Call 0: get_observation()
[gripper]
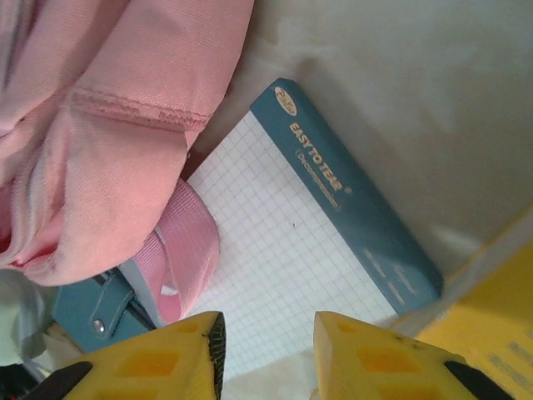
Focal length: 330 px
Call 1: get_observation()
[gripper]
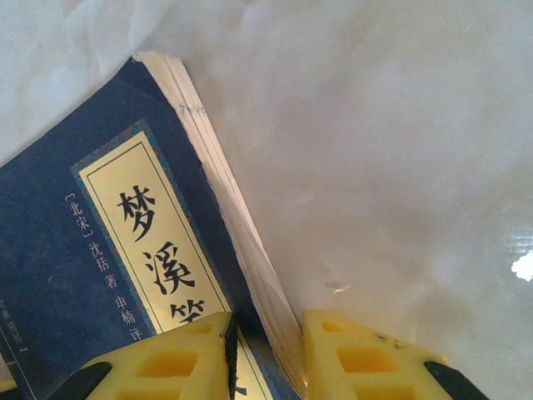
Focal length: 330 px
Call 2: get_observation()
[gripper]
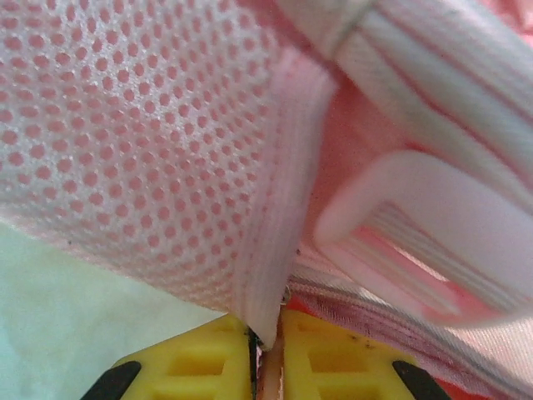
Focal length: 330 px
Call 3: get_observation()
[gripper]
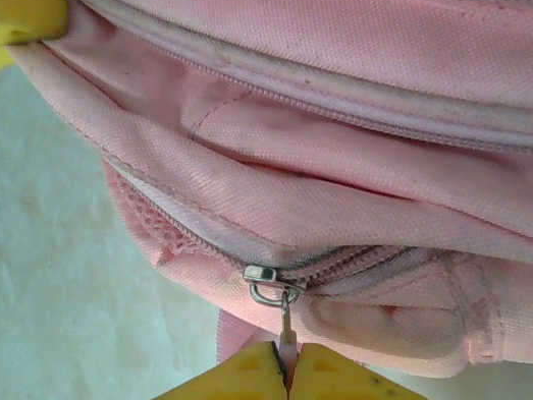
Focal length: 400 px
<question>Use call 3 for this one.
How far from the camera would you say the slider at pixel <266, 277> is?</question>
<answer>0.101m</answer>
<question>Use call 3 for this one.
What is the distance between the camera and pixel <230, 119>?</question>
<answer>0.106m</answer>
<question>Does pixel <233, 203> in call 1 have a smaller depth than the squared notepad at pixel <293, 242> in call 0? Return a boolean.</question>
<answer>true</answer>
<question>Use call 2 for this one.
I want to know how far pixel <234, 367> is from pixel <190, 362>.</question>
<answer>0.014m</answer>
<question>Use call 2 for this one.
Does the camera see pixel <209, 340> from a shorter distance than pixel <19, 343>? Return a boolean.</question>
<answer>true</answer>
